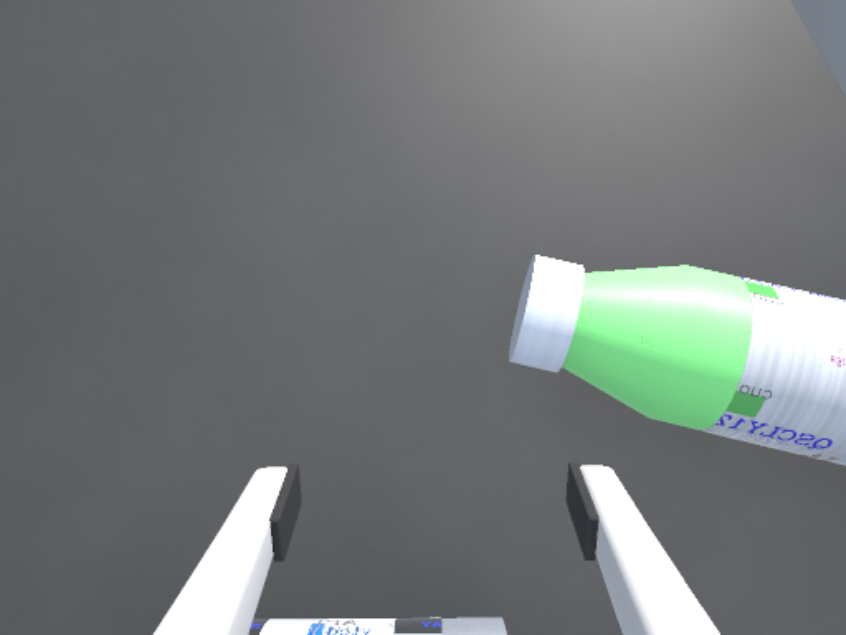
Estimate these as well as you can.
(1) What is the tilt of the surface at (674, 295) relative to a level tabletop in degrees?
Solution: 28 degrees
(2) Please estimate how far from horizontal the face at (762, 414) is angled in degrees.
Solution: 50 degrees
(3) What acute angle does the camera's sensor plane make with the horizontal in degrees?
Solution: 14 degrees
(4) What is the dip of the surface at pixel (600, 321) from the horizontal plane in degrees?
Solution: 20 degrees
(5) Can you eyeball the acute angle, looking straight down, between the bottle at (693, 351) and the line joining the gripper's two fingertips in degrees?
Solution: 14 degrees
